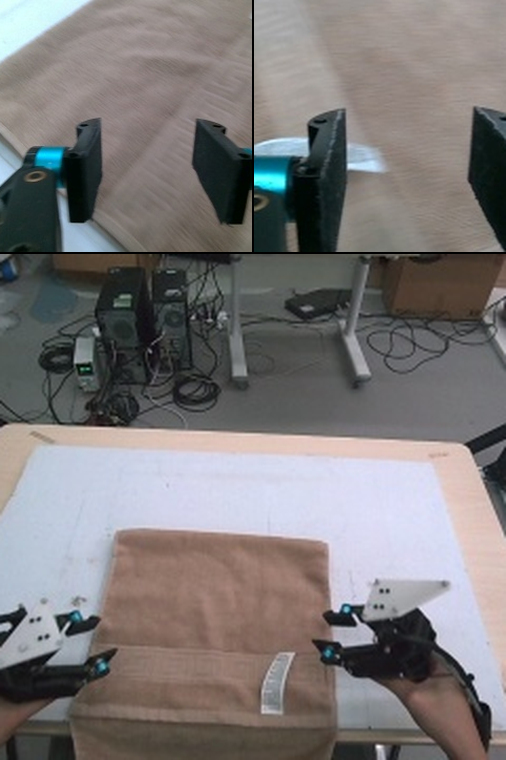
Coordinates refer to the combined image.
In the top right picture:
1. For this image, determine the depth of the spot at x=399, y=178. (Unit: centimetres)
19.8 centimetres
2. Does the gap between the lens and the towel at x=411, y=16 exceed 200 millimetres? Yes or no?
yes
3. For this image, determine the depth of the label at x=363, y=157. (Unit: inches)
7.9 inches
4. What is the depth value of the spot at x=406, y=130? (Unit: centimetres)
21.7 centimetres
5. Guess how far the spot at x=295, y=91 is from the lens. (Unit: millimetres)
235 millimetres
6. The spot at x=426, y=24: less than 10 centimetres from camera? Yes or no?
no
